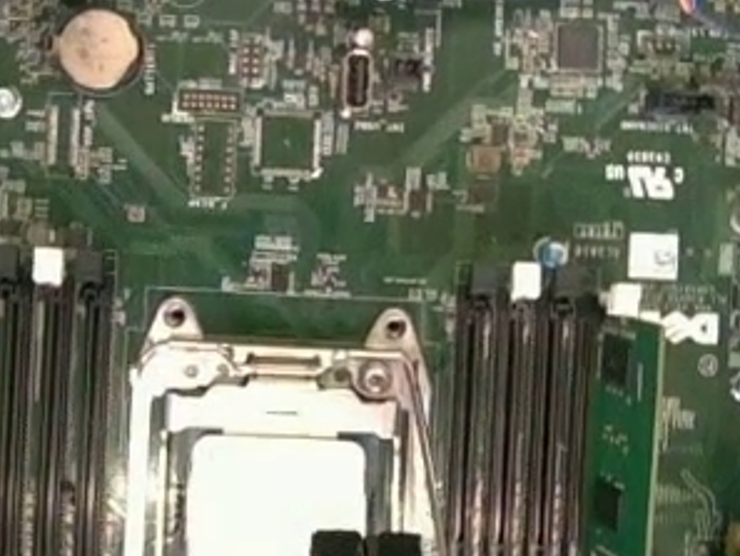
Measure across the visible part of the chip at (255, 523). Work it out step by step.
Physical span ≈ 4.2 cm
Edges: (185, 520), (354, 528)
Span in pixels = √((354 - 185)² + (528 - 520)²) = 169 px
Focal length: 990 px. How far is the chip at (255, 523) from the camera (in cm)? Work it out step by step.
Distance = focal length × physical span / span in pixels = 990 × 4.2 / 169 = 24.6 cm
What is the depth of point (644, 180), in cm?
25.6
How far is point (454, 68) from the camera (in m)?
0.26
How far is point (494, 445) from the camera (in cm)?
25.0
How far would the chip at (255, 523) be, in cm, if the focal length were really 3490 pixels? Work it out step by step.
Distance = focal length × physical span / span in pixels = 3490 × 4.2 / 169 = 86.7 cm
